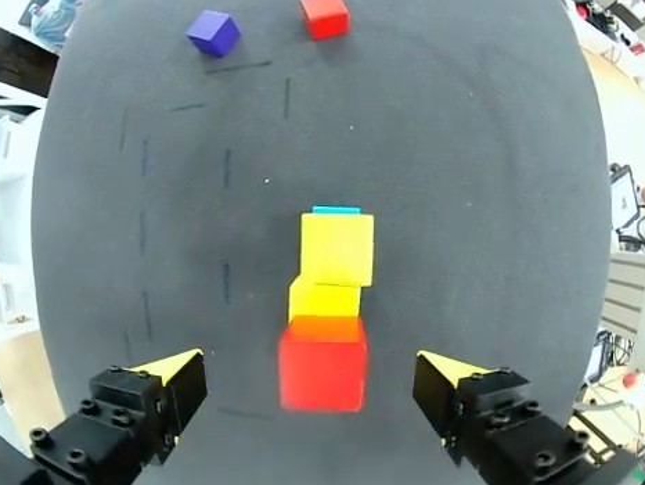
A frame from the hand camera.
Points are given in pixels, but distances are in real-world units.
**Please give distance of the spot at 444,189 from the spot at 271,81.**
around 16.1 cm

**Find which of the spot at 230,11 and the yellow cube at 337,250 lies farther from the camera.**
the spot at 230,11

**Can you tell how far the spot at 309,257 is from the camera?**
around 12.4 cm

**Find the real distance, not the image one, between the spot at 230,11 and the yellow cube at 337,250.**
around 26.0 cm

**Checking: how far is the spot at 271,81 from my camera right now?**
around 20.9 cm

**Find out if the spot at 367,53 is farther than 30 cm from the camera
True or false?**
false

